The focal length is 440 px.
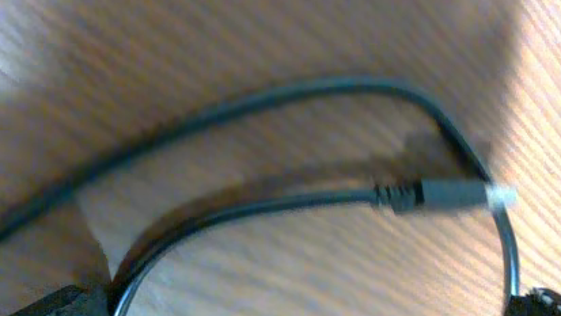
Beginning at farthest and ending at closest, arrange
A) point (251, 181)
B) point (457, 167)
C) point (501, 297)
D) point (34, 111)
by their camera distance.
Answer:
1. point (501, 297)
2. point (457, 167)
3. point (251, 181)
4. point (34, 111)

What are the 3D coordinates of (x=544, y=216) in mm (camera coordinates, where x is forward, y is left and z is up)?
(151, -94, -21)

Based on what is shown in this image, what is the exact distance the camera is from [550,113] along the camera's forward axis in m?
0.138

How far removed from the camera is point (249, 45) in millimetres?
97

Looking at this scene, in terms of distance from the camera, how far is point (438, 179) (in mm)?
127

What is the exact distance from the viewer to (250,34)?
9.7 cm

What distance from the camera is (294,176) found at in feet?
0.361

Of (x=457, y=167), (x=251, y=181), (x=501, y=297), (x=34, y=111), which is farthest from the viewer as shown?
(x=501, y=297)

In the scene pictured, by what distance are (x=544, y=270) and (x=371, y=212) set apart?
0.087 meters

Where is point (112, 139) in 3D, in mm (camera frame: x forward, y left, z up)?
(92, 34, 4)

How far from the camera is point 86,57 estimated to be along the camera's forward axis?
87mm

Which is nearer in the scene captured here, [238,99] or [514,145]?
[238,99]

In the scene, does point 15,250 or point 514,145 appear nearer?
point 15,250

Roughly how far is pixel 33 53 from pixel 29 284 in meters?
0.047

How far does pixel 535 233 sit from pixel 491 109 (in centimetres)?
5.6

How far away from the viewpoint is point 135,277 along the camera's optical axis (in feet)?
0.335

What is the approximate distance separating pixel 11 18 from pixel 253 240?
0.068 meters

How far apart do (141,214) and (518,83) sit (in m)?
0.113

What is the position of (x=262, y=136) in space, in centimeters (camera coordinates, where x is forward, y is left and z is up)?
(10.4, 0.4, 0.5)

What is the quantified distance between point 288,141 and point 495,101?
0.067m

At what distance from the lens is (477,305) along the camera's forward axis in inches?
5.94

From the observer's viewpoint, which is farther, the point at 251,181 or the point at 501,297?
the point at 501,297

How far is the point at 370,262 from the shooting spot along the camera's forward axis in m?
0.127
